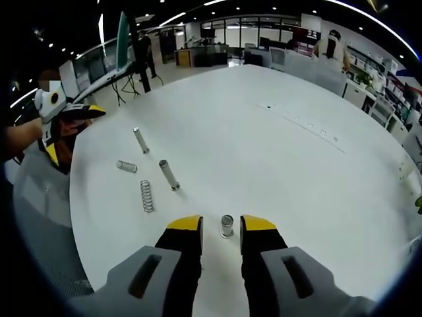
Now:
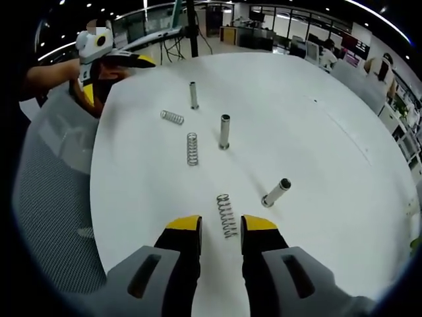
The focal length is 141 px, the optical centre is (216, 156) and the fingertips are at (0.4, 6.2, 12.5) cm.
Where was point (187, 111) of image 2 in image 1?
[140, 157]
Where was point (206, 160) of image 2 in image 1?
[161, 204]
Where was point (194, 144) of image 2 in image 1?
[148, 191]
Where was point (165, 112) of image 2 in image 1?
[121, 162]
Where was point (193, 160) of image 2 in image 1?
[149, 206]
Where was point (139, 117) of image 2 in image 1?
[101, 171]
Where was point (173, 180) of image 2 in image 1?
[136, 228]
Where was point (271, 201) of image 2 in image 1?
[230, 231]
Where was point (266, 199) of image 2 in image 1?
[223, 231]
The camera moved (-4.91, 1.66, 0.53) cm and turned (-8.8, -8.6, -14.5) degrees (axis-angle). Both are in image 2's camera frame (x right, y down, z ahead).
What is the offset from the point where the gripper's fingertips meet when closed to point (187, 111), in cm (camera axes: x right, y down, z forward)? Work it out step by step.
Same point in image 1: (140, 157)
Lens distortion: too large to triangulate
Depth ≈ 27.0 cm
Right of the camera ≈ -5.8 cm
Down from the camera ≈ -9.2 cm
Offset = (right, down, depth) - fingertips = (-5.8, -9.2, 27.0) - (0.4, 6.2, 12.5) = (-6.2, -15.4, 14.5) cm
Between the fingers? no
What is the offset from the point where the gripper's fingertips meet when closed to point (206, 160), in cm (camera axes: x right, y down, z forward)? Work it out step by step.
Same point in image 1: (161, 204)
Lens distortion: too large to triangulate
Depth ≈ 20.0 cm
Right of the camera = (x - centre x) × depth / focal length = (206 - 216) × 20.0 / 141 = -1.4 cm
Down from the camera = (y - centre y) × depth / focal length = (160 - 156) × 20.0 / 141 = 0.6 cm
Offset = (right, down, depth) - fingertips = (-1.4, 0.6, 20.0) - (0.4, 6.2, 12.5) = (-1.8, -5.6, 7.5) cm
Between the fingers? no
